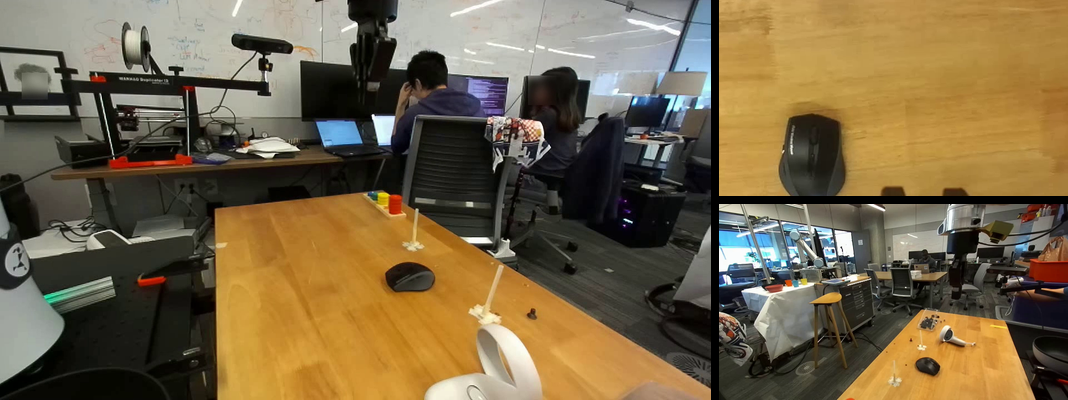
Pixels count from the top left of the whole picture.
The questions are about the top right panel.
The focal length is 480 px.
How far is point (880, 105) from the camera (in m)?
0.501
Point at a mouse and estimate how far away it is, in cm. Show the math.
Location: (811, 160)
Edges: (780, 159), (844, 159)
Size in the image = 844 - 780 = 64 px
True size: about 6.6 cm
Distance from the camera = focal length * true size / size in the image = 480 * 6.6 / 64 = 49.5 cm
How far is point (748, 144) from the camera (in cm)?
51.1
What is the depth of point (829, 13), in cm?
46.8
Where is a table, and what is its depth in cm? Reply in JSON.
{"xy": [969, 46], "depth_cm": 48.3}
